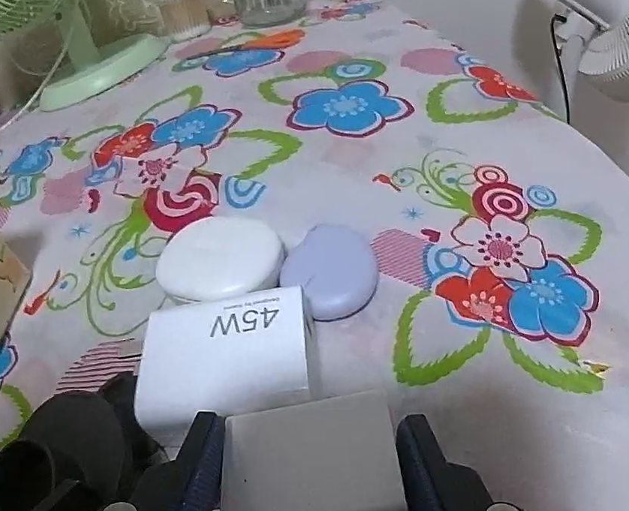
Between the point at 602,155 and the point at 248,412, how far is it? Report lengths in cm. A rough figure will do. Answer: 23 centimetres
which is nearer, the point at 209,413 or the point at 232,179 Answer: The point at 209,413 is nearer the lens.
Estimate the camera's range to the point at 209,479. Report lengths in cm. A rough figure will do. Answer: Close to 9 centimetres.
